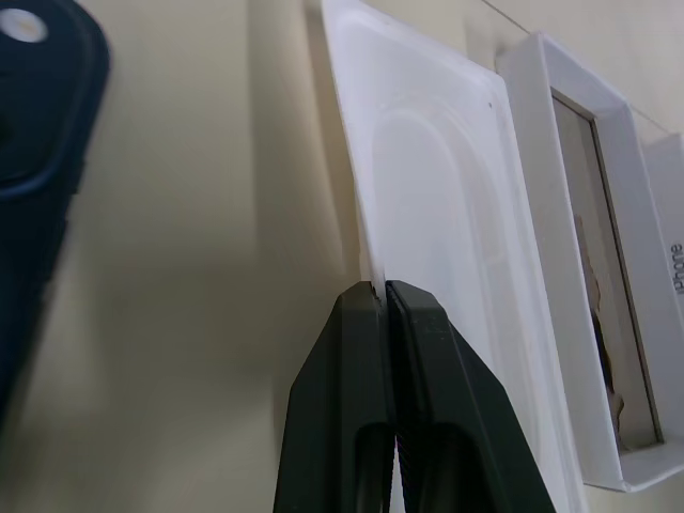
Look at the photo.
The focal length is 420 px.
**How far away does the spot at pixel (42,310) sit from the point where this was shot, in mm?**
Close to 78 mm.

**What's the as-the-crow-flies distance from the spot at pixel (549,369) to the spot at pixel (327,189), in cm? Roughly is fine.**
It's about 10 cm.

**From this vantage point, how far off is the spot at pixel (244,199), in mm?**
Estimated at 105 mm.

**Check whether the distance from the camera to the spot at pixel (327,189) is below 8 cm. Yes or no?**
No.

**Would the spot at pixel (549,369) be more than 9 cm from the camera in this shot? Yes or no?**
Yes.

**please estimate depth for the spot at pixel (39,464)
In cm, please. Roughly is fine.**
It's about 7 cm away.

